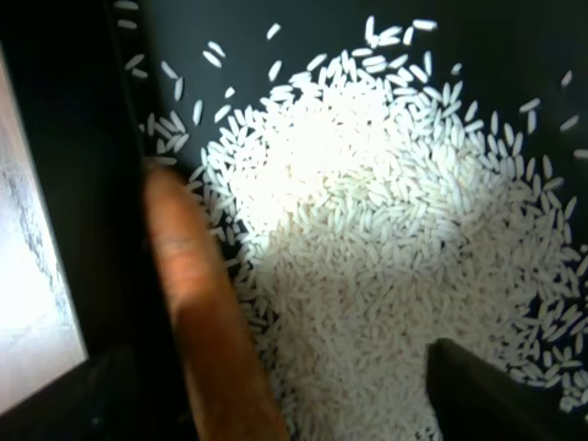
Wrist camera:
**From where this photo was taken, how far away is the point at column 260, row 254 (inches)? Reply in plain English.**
Along the camera's viewing axis, the point at column 260, row 254 is 4.9in out.

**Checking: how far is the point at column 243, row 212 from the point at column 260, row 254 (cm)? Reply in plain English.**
The point at column 243, row 212 and the point at column 260, row 254 are 1.4cm apart.

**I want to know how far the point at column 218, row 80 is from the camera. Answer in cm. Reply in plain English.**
Relative to the camera, the point at column 218, row 80 sits at a depth of 11.8cm.

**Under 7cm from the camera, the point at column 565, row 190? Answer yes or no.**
No.

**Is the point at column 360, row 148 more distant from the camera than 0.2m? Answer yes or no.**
No.

